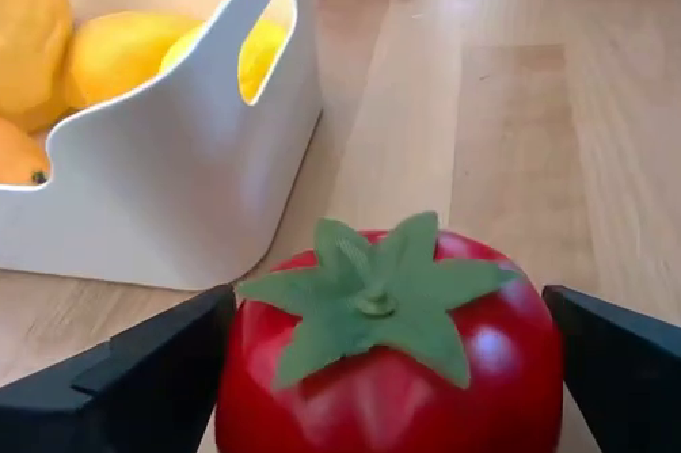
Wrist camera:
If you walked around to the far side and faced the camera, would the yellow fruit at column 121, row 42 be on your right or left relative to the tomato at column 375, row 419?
Right
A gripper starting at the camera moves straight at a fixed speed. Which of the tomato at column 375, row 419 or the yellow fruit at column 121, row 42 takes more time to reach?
The yellow fruit
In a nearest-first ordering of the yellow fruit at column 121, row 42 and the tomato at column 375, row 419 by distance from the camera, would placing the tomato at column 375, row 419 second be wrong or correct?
Wrong
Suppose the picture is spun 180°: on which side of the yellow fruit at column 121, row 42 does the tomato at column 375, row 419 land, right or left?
Left
